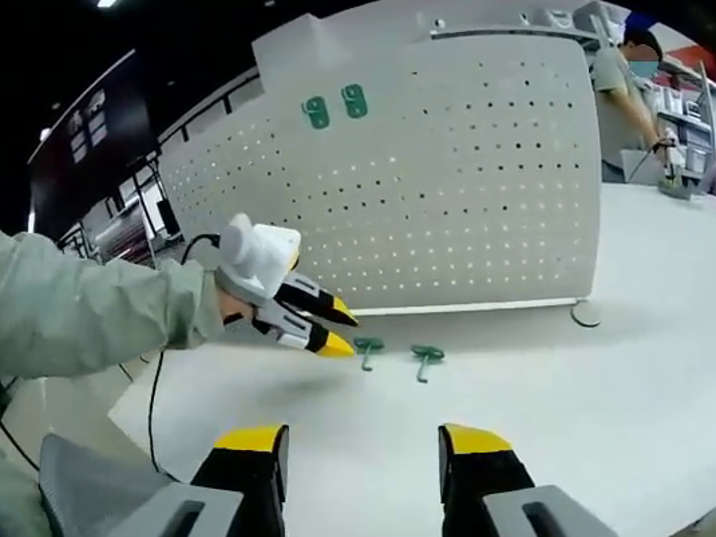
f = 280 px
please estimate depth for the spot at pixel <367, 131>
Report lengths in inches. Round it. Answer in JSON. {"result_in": 13}
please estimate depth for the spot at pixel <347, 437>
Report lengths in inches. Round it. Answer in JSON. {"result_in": 10}
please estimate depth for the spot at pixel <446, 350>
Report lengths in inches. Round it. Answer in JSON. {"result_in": 13}
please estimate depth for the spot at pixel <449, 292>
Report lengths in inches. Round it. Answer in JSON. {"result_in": 16}
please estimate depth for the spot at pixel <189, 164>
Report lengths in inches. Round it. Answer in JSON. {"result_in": 16}
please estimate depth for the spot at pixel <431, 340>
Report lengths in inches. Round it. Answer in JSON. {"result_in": 14}
